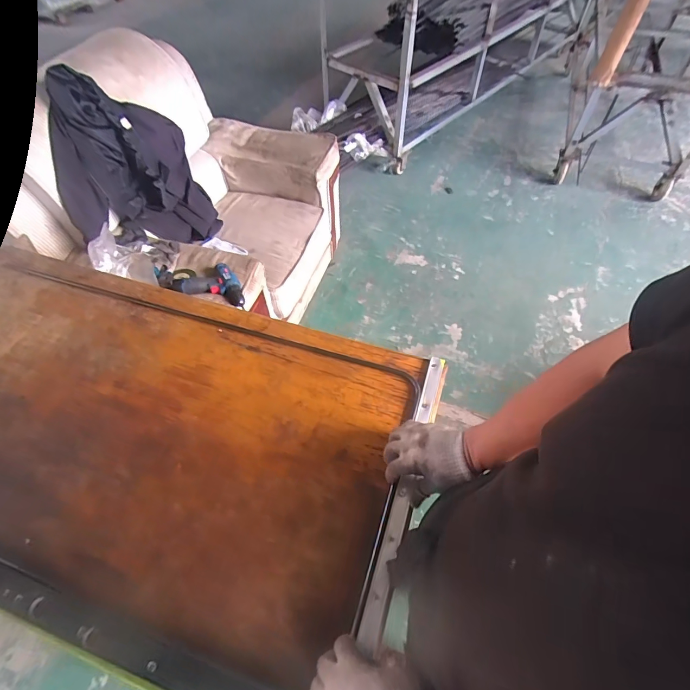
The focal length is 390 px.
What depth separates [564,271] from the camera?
2.007 m

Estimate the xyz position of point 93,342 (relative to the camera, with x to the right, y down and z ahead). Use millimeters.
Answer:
(-554, -7, 864)

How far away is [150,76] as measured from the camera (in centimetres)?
145.3

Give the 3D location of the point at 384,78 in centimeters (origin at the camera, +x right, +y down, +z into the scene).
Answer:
(21.2, -143.4, 211.7)

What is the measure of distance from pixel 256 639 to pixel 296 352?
1.615ft

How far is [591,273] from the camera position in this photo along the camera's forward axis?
2024 mm

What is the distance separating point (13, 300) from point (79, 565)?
0.681m

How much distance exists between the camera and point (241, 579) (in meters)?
0.619

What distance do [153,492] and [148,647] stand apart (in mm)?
223

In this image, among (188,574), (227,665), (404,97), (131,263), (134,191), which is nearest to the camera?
(227,665)

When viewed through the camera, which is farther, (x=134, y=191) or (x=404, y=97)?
(x=404, y=97)

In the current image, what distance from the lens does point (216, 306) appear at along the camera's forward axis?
0.910 metres

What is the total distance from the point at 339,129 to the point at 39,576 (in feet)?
7.928

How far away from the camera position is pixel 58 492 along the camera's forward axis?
0.690m

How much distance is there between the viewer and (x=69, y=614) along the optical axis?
582mm

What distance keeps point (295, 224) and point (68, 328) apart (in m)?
1.036

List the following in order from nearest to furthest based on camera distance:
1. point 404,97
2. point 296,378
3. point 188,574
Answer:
point 188,574 → point 296,378 → point 404,97

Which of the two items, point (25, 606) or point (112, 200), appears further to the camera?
point (112, 200)

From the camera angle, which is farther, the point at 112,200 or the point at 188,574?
the point at 112,200

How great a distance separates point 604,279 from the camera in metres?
1.992

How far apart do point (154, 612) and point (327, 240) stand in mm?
1571

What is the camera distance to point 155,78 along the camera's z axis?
1471 millimetres

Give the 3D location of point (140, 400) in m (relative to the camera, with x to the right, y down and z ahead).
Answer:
(-0.410, 0.111, 0.787)
